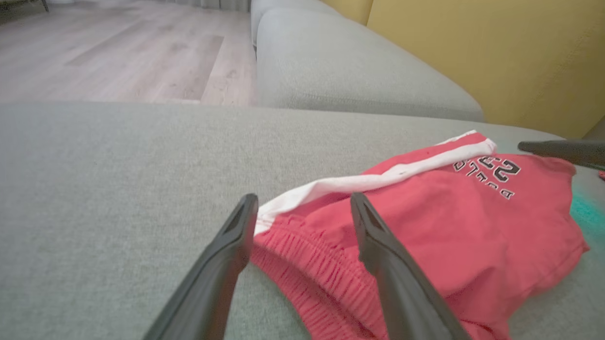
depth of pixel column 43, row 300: 112mm
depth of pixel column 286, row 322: 122mm
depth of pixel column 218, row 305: 62mm
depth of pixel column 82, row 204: 159mm
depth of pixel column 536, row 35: 546mm
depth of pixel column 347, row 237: 131mm
